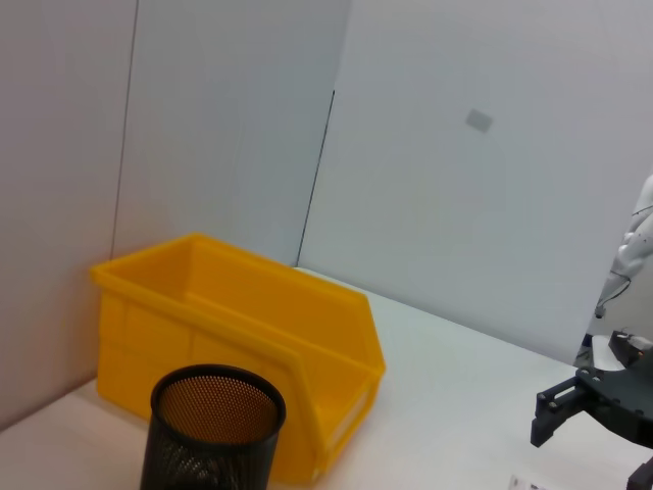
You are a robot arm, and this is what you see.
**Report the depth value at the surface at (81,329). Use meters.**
0.520 meters

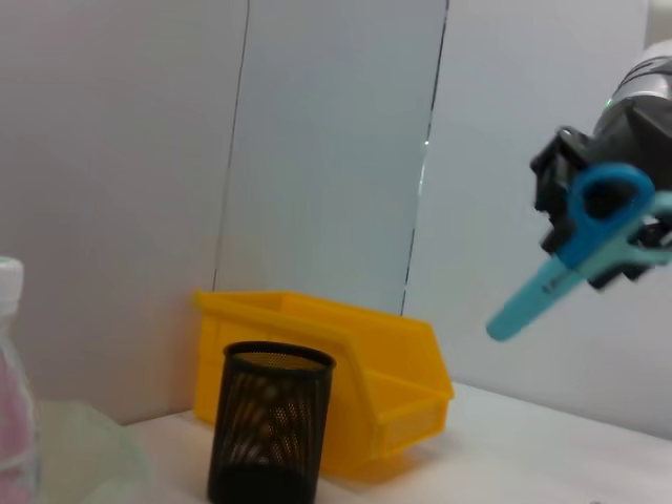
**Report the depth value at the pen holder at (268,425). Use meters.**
0.434 meters

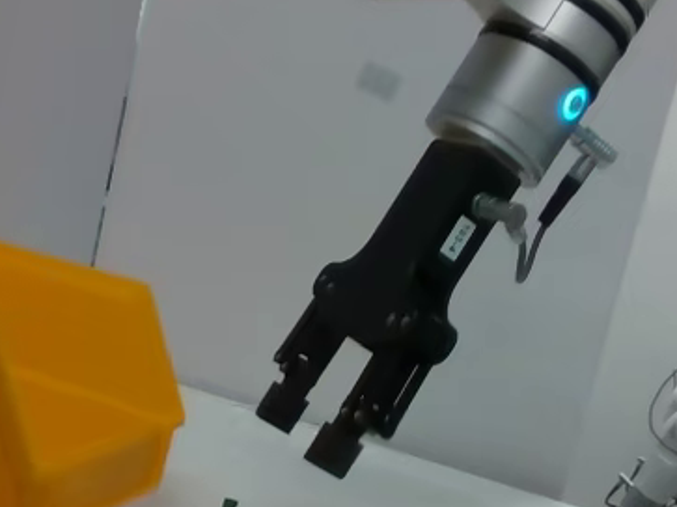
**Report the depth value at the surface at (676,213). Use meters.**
2.349 meters

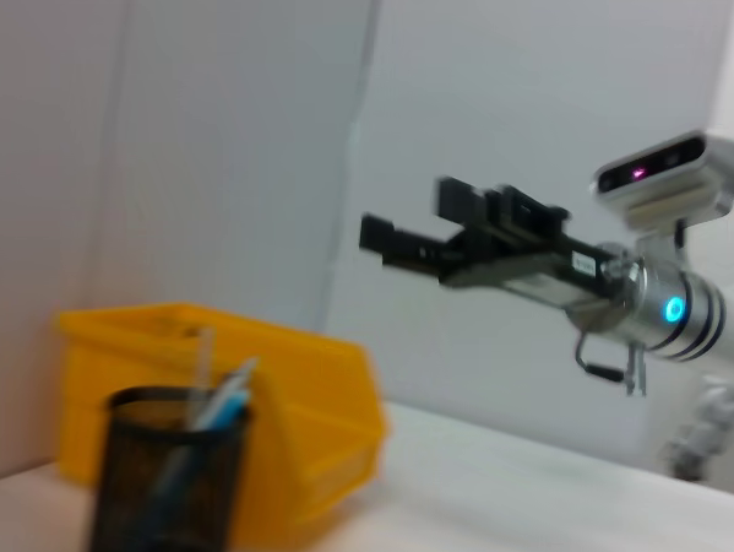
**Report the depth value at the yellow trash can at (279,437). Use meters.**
0.464 meters

